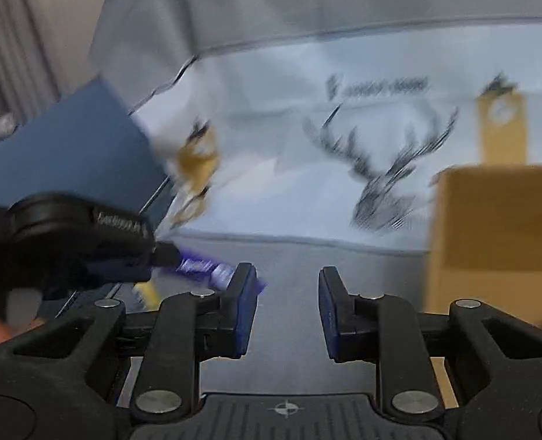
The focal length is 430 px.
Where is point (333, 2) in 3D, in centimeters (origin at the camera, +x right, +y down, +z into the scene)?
(7.7, -27.1, 49.2)

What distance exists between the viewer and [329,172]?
1.804ft

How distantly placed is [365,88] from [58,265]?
16.66 inches

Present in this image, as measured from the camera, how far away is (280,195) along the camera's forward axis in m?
0.540

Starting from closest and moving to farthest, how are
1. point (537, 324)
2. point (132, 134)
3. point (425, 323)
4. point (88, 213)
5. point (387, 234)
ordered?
point (425, 323)
point (88, 213)
point (537, 324)
point (387, 234)
point (132, 134)

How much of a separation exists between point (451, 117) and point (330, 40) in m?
0.181

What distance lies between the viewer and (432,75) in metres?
0.488

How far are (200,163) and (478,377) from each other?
54.7 cm

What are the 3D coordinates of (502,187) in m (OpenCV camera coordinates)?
(0.167, -0.020, 0.284)

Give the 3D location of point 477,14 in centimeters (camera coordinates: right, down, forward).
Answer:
(24.8, -24.2, 43.7)

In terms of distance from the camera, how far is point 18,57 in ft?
2.641

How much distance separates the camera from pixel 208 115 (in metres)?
0.564

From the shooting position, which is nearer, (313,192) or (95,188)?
(95,188)

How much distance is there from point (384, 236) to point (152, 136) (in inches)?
11.57

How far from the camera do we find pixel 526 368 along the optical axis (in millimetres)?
62

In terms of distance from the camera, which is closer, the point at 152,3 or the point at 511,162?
the point at 511,162

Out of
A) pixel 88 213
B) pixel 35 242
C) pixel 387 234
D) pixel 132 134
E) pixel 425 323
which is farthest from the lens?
pixel 132 134

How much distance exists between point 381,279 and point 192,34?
404mm

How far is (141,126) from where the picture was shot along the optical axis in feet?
1.686

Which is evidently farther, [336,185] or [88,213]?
[336,185]

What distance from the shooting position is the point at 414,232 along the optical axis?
42.9 cm

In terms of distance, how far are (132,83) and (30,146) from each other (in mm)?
169

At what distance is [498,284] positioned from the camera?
32.4 cm
